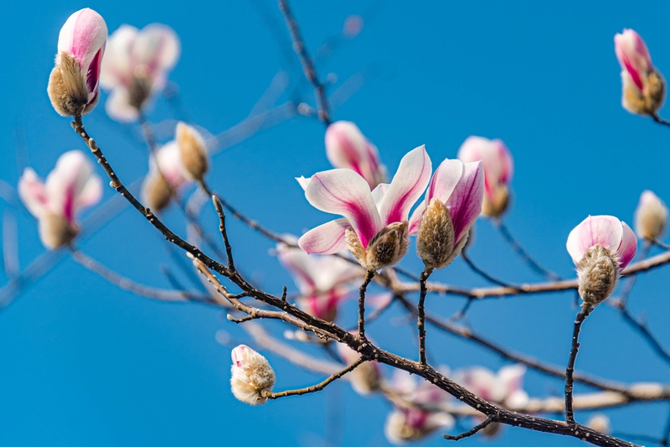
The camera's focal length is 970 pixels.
(1) wondering how long the hairy bud casing at (x=597, y=274) is
[mm] Roughly is fine. Tell me briefly.
Solution: I'd put the hairy bud casing at (x=597, y=274) at 30mm.
(2) wondering how long the thin twig at (x=573, y=360) is
[mm] Roughly is fine. Tell me briefly.
Solution: I'd put the thin twig at (x=573, y=360) at 60mm.
(3) For a two-finger grasp, how wide is the thin twig at (x=573, y=360) in mm? Roughly is fine. Tell me briefly.
Solution: roughly 4mm
(4) Verify: width of the hairy bud casing at (x=597, y=274) > 10mm? Reply YES or NO.
Solution: YES.
(5) Jaw opening for the magnolia flower at (x=367, y=211) in mm? Roughly is fine. Tell me briefly.
Solution: 73mm or so.
